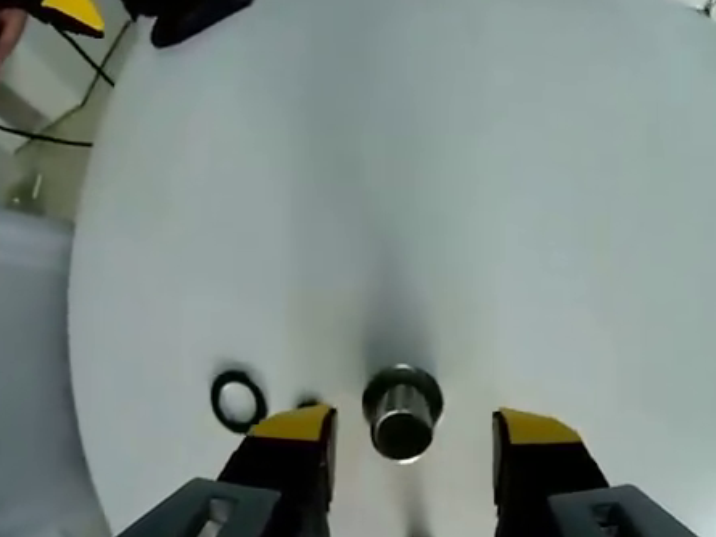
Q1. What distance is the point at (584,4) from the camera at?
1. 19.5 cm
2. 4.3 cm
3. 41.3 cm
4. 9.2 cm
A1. 1

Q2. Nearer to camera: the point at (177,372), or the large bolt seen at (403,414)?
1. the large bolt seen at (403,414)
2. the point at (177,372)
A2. 1

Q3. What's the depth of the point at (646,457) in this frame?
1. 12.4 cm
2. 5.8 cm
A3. 1

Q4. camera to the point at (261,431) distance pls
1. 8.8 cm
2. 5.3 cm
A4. 1

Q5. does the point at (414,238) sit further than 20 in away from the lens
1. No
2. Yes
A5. 1

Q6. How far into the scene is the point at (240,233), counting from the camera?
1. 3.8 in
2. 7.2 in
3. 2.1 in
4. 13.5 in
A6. 2

